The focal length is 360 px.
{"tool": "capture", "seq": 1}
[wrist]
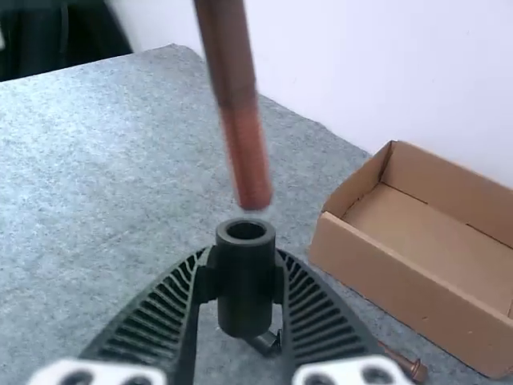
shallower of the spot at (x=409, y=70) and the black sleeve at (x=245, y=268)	the black sleeve at (x=245, y=268)
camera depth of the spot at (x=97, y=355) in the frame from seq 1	3.1 in
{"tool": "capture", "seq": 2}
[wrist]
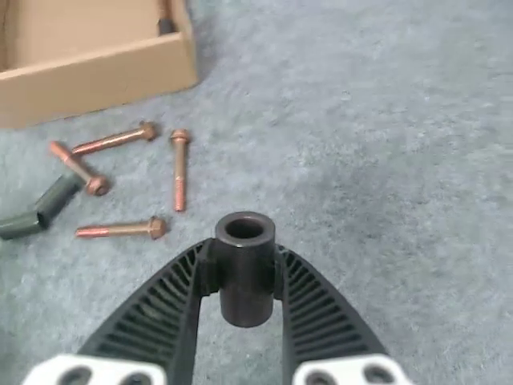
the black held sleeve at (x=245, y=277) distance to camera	4.7 in
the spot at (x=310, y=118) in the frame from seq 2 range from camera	13.6 in
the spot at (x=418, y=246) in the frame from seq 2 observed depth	12.1 in
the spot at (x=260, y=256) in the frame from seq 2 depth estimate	4.6 in
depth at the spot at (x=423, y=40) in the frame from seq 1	16.6 in
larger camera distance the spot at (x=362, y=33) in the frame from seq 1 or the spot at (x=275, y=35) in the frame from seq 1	the spot at (x=275, y=35) in the frame from seq 1
